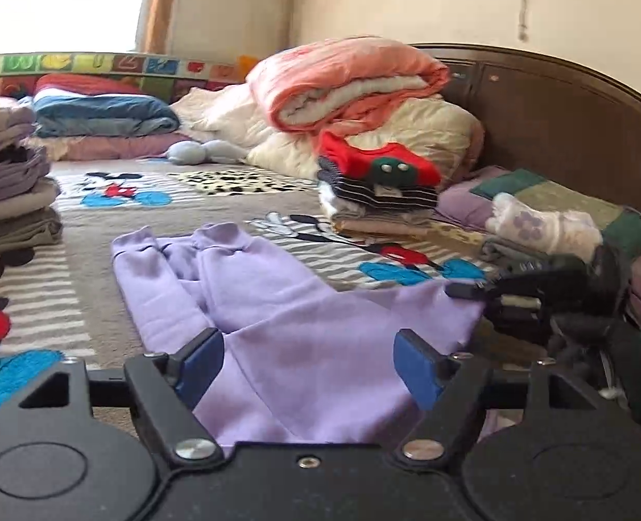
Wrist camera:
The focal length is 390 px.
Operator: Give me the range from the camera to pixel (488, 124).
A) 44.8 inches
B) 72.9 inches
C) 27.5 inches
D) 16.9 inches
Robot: A) 44.8 inches
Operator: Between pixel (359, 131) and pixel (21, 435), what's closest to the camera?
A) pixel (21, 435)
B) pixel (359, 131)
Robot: A) pixel (21, 435)
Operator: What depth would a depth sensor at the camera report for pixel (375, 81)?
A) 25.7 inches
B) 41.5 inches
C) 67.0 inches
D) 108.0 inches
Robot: B) 41.5 inches
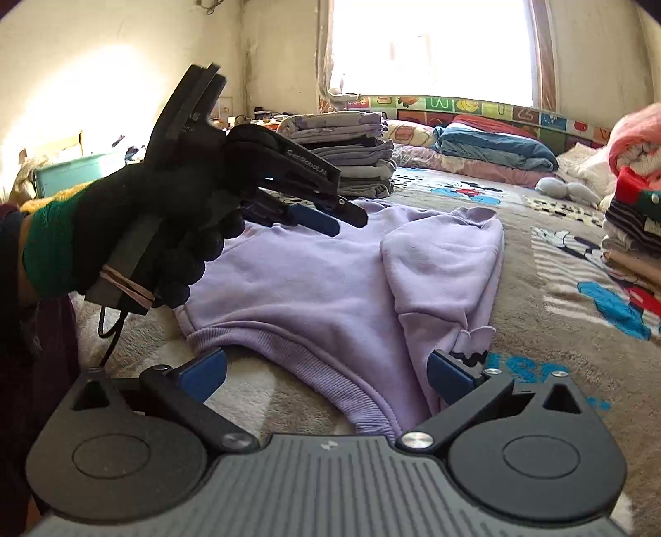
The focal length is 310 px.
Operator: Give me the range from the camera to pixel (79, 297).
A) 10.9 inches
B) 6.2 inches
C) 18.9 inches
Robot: A) 10.9 inches
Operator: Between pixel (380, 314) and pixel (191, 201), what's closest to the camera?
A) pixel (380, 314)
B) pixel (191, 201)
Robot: B) pixel (191, 201)
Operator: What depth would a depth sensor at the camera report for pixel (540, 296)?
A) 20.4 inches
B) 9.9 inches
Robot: B) 9.9 inches
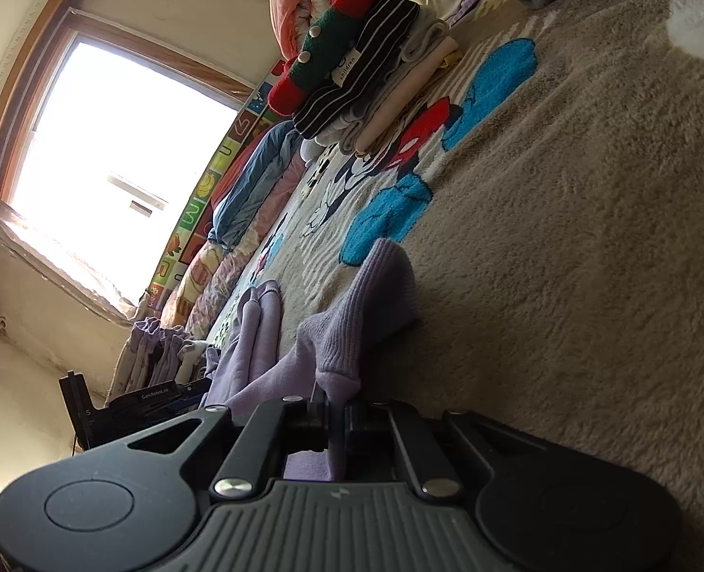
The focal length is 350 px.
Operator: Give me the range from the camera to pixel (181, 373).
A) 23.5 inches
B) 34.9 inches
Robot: A) 23.5 inches
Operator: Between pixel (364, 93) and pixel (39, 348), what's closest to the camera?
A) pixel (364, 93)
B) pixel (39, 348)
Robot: A) pixel (364, 93)
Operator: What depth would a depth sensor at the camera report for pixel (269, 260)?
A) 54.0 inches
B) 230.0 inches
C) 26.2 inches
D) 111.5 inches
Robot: C) 26.2 inches
